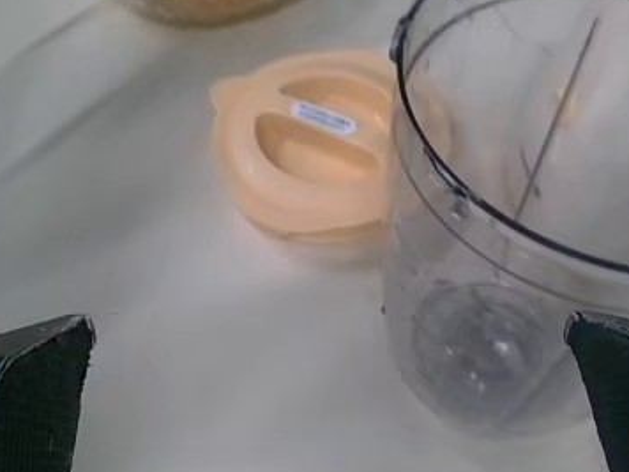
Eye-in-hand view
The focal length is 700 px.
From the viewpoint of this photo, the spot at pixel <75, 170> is 41 centimetres away.
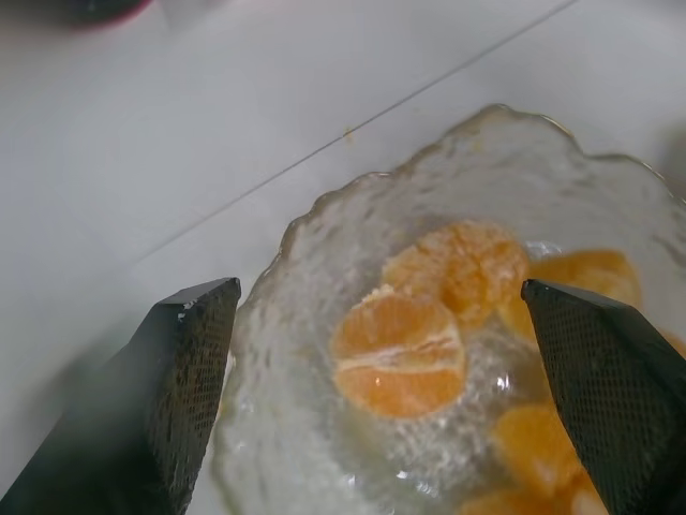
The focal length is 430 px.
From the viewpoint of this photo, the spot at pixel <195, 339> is 7 centimetres away.
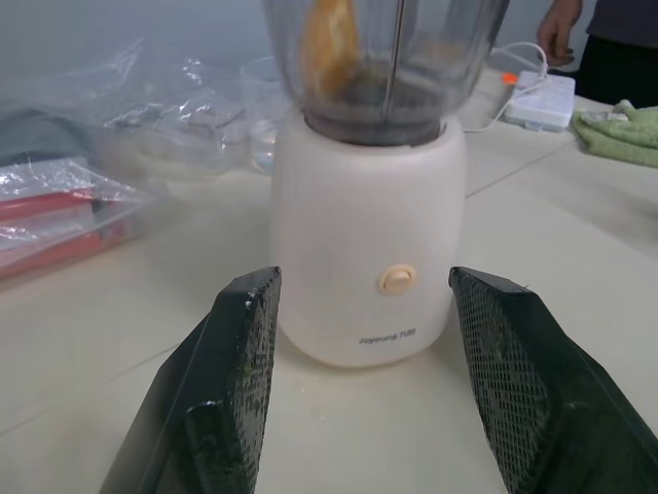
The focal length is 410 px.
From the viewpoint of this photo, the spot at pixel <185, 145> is 45 centimetres away.
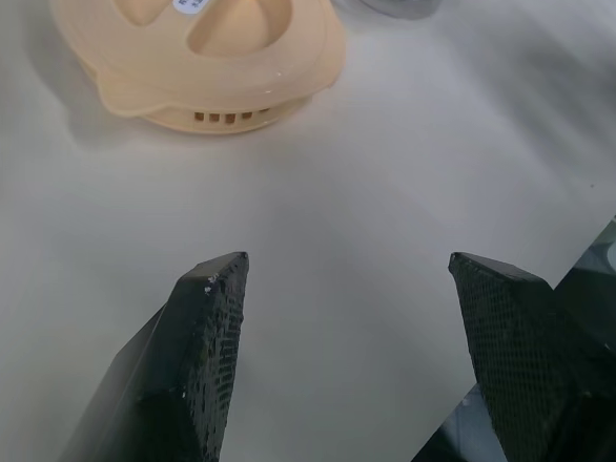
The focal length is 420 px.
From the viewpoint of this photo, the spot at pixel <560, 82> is 28 centimetres away.
